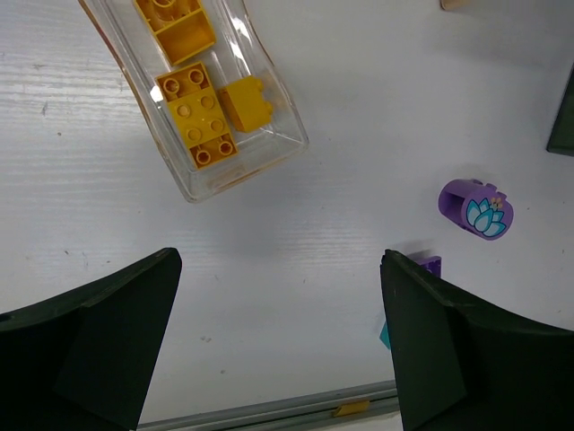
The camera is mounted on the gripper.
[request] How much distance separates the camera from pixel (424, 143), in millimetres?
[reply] 306 mm
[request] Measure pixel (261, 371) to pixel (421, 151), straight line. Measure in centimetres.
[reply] 25.0 cm
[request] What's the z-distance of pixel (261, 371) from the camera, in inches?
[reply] 13.2 in
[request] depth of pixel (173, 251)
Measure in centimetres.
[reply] 14.6 cm
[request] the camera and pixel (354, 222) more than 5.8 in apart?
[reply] yes
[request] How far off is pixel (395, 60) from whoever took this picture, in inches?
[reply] 10.9 in
